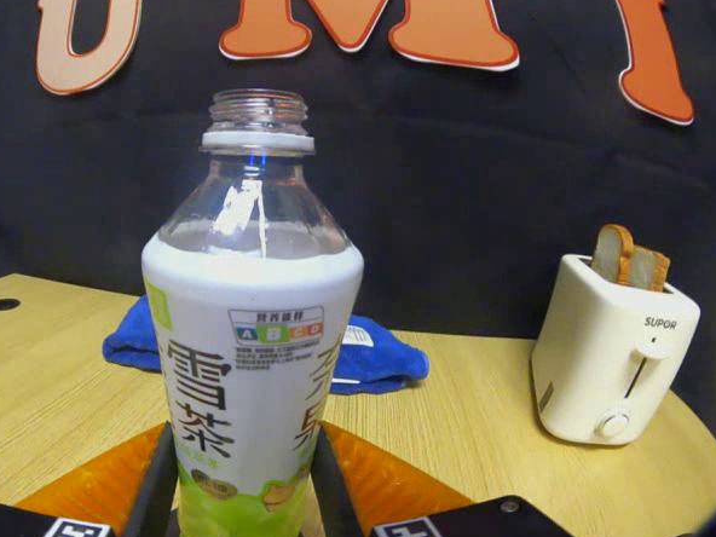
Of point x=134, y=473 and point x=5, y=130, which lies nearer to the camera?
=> point x=134, y=473
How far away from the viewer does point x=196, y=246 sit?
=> ~7.8 centimeters
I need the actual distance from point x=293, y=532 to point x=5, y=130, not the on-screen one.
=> ~81.5 centimeters
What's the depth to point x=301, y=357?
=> ~8.7 centimeters
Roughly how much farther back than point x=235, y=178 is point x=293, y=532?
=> ~3.7 centimeters
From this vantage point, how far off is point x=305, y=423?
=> ~10.1 centimeters
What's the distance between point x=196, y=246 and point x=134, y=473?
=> ~8.5 centimeters
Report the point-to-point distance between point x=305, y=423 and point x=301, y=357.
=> ~3.1 centimeters
